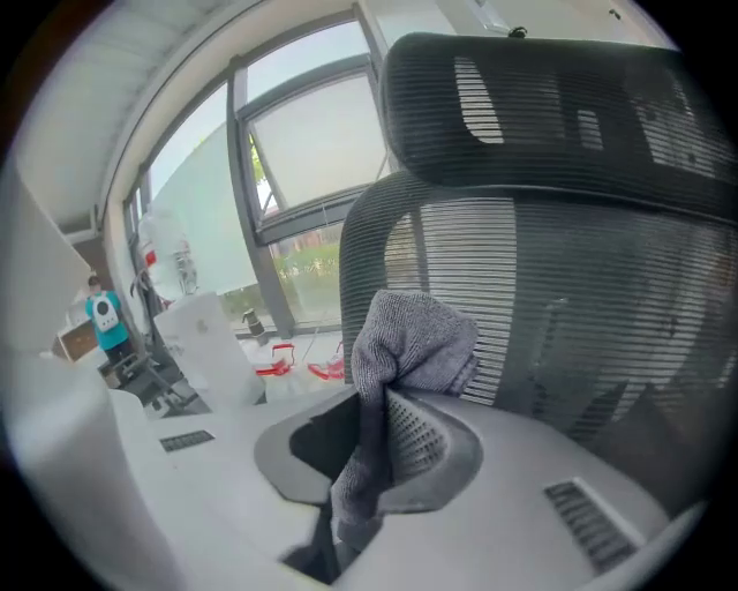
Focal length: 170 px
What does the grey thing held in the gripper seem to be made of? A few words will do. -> Soft, fuzzy fabric
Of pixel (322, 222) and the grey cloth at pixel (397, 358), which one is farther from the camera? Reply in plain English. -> Looks like pixel (322, 222).
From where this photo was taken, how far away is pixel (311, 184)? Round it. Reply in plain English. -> Depth: 90 centimeters.
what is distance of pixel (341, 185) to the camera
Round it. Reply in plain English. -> 90 centimeters, roughly.
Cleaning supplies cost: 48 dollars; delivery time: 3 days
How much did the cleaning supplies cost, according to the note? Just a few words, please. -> 48 dollars
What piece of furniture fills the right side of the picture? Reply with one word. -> Chair
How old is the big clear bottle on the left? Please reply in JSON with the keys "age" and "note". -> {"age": null, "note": "The photo can't show how old the bottle is."}
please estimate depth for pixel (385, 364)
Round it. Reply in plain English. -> Maybe 9 centimeters.
